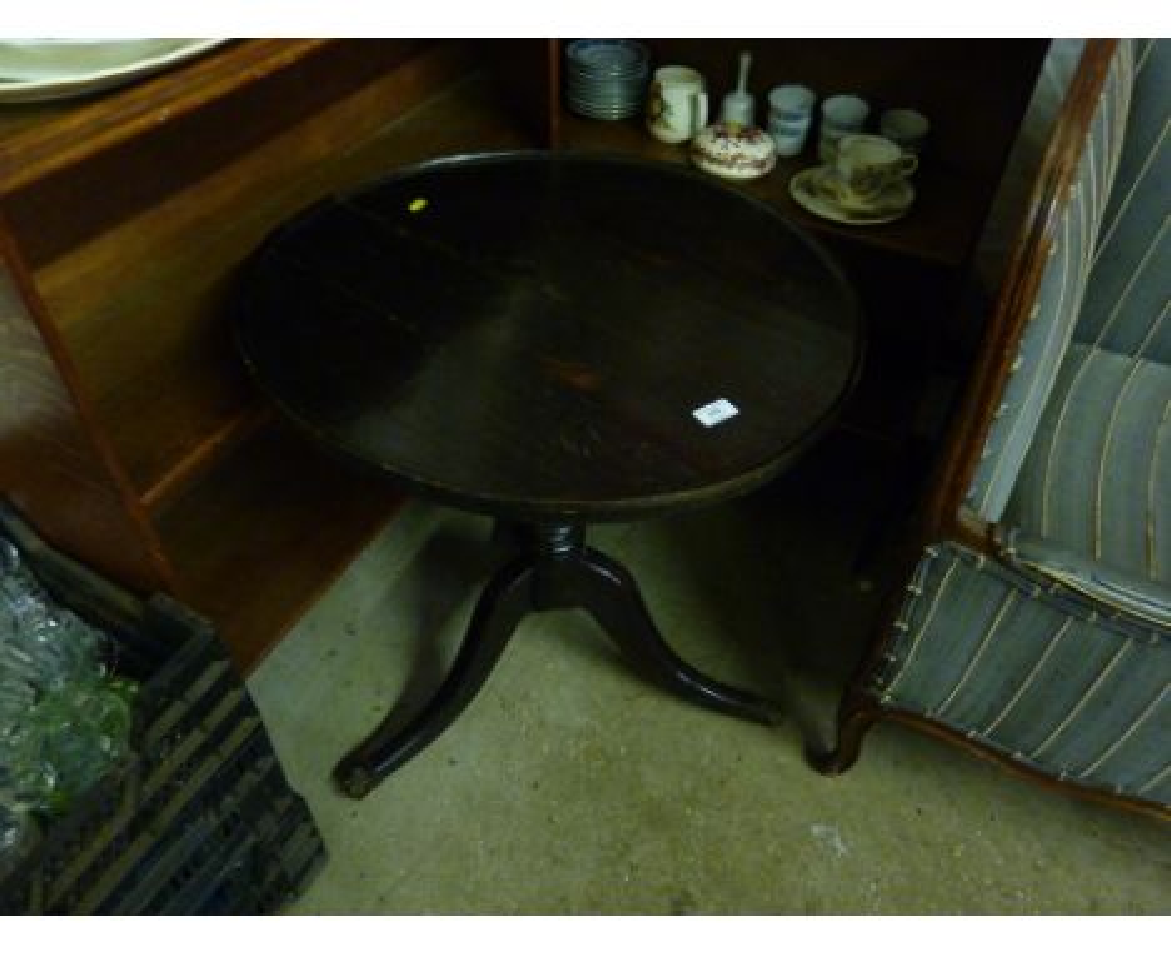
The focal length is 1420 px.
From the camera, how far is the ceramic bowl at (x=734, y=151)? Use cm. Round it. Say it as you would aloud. One hundred seventy-one centimetres.
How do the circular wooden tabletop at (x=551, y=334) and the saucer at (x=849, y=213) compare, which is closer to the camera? The circular wooden tabletop.
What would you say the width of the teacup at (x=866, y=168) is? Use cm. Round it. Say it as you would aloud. Ten centimetres.
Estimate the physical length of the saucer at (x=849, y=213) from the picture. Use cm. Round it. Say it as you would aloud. Fourteen centimetres.
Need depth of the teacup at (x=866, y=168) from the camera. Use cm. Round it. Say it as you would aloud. One hundred sixty-six centimetres.
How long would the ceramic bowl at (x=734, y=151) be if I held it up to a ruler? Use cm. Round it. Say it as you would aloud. Ten centimetres.
